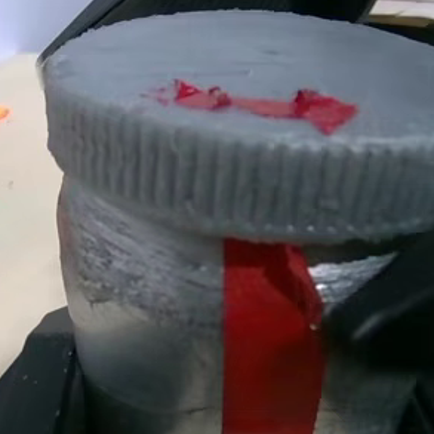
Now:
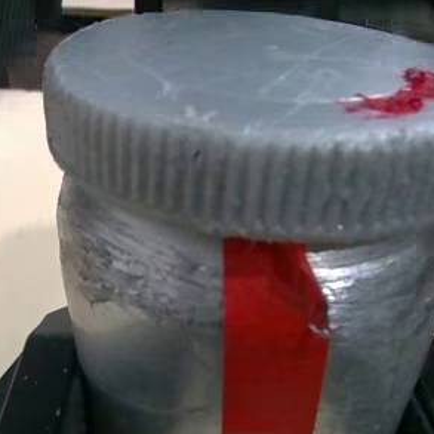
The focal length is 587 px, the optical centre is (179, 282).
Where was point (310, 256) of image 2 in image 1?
moved
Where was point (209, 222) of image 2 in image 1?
moved
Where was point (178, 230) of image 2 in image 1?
moved
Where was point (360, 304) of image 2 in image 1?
moved
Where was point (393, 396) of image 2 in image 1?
on the gripper
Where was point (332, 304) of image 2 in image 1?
moved
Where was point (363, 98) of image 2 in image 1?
moved
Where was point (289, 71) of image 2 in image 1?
moved
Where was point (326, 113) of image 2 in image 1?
moved
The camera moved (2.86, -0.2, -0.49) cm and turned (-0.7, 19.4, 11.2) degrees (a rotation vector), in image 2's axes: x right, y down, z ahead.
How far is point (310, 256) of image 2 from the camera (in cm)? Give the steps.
Match in image 1: it moved, so can't triangulate
Depth by eye ≈ 5.4 cm
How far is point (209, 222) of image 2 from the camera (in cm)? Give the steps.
Match in image 1: it moved, so can't triangulate
Depth by eye ≈ 5.3 cm
